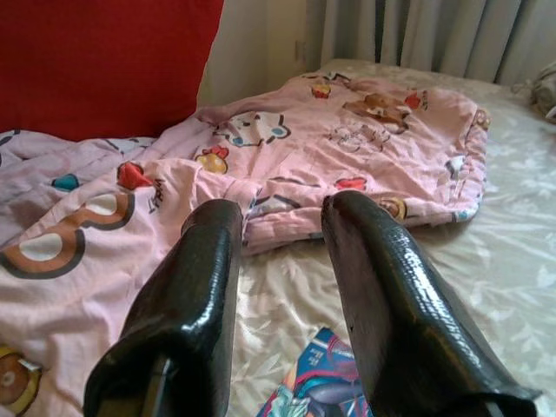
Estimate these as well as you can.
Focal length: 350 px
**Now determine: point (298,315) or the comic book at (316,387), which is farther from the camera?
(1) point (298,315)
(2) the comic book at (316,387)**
1

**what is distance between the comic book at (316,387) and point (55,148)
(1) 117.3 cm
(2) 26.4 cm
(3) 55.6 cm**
3

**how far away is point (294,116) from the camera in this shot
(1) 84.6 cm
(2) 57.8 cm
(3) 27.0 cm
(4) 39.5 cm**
1

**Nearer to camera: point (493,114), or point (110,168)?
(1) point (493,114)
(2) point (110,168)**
2

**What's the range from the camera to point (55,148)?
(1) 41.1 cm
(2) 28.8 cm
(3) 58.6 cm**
3

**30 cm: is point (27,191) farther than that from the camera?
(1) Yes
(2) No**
1

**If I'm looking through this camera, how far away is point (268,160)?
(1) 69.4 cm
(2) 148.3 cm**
1

